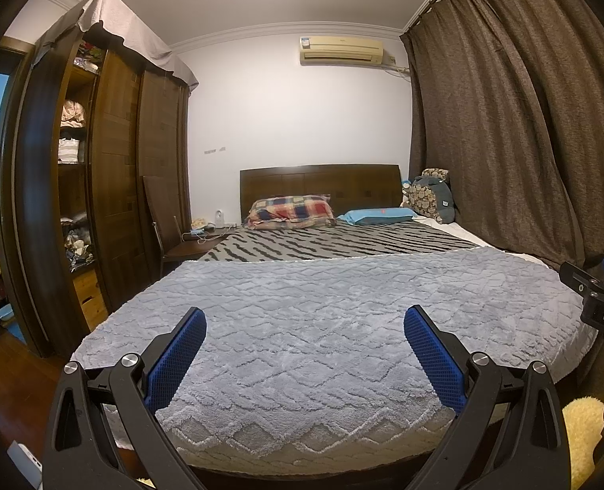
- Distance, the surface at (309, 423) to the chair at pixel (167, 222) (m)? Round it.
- around 1.79 metres
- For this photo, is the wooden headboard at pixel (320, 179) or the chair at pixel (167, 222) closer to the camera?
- the chair
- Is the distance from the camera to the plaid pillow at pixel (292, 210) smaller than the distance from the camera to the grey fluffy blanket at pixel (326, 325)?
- no
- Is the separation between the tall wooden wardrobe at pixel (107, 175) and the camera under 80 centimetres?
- no
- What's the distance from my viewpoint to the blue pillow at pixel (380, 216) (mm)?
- around 1740 millimetres
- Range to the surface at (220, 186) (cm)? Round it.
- around 217 centimetres
